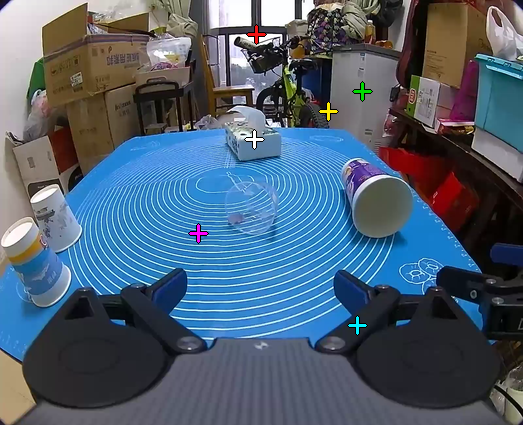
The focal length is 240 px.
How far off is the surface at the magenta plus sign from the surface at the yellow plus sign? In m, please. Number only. 1.942
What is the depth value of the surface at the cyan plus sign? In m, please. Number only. 0.067
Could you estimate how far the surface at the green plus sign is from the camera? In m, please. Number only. 1.228
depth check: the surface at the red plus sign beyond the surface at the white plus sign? yes
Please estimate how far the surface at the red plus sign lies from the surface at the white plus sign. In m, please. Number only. 2.844
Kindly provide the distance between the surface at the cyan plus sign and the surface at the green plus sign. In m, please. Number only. 1.498
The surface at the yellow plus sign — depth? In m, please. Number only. 1.893
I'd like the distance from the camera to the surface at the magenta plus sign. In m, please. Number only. 0.295
